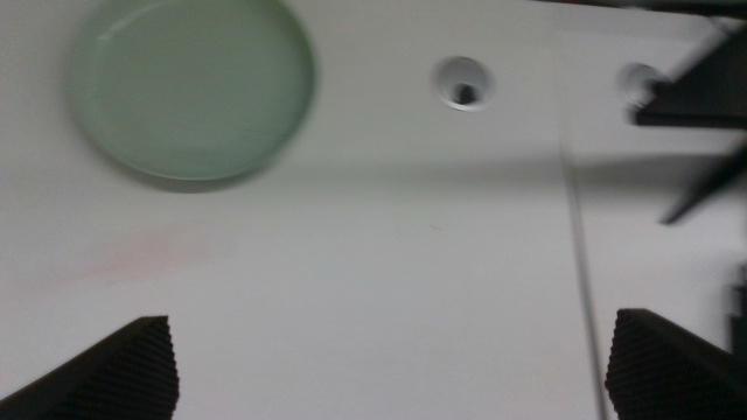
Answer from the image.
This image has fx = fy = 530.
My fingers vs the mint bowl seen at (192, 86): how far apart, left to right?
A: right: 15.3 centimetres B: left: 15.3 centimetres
B
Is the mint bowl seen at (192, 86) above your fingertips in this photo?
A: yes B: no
A
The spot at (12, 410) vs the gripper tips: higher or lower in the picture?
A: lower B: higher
A
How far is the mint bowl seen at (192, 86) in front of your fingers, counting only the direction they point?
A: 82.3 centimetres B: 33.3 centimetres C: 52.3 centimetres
B
